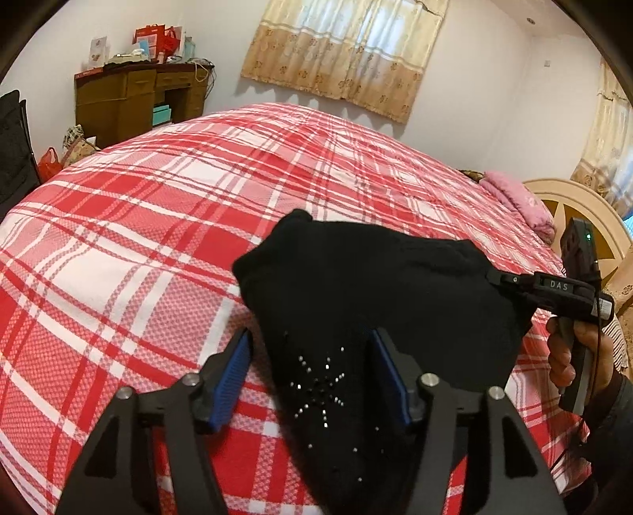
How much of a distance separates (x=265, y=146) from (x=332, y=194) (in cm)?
14.4

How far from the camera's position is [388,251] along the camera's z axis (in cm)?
16.3

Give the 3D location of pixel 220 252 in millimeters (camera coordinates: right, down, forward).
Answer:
(-59, -12, 155)

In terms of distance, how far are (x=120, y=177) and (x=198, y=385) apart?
22.1 cm

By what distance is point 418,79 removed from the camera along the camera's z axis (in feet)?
4.667

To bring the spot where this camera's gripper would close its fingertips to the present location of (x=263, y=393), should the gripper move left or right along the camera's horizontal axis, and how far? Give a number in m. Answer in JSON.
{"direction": "left", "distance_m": 0.021}

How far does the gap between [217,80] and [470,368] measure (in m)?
2.523

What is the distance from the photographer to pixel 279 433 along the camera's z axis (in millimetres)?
94

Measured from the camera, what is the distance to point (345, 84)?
4.968 ft

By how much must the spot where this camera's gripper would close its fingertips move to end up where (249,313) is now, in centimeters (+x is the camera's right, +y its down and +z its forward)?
(-3.3, -1.1, 0.1)

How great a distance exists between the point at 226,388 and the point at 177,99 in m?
2.250

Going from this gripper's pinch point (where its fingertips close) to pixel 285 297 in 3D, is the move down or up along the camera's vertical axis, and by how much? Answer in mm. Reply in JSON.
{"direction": "up", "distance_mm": 23}

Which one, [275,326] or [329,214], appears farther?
[329,214]

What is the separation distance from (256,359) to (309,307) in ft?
0.131

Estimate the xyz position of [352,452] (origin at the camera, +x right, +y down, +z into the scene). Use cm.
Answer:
(1.8, 7.5, 7.9)

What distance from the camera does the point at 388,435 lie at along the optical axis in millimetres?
86

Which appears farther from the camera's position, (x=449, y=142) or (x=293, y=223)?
(x=449, y=142)

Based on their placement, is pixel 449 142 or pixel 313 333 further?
pixel 449 142

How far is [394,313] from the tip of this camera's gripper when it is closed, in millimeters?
50

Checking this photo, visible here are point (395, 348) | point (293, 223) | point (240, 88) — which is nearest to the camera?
point (395, 348)

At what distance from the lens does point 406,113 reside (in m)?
1.655

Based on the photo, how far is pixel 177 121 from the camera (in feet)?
5.106

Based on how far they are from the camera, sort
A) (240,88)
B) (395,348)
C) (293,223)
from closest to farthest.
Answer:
(395,348), (293,223), (240,88)

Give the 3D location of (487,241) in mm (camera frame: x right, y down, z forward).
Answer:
(377, -61, 409)

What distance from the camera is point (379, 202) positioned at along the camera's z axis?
1.097ft

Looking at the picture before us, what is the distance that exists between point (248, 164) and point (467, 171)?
2.060 metres

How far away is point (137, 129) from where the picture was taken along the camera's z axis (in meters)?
1.055
